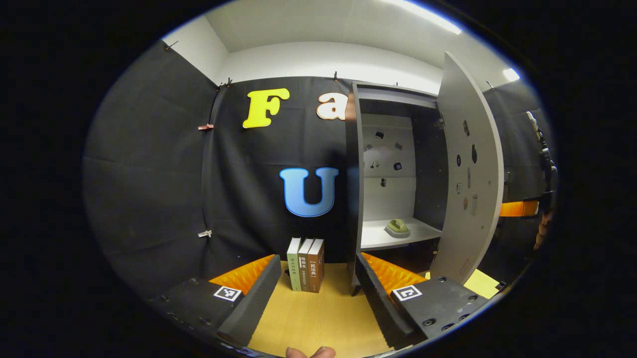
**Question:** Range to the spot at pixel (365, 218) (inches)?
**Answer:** About 30.1 inches

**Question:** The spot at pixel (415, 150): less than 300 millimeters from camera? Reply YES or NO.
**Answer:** NO

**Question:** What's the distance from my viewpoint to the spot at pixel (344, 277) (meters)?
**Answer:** About 0.692 meters

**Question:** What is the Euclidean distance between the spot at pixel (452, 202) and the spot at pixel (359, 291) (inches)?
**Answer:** About 22.1 inches

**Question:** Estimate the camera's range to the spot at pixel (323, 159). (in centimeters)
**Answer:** About 91.8 centimeters

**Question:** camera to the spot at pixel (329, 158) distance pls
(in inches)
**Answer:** About 36.2 inches

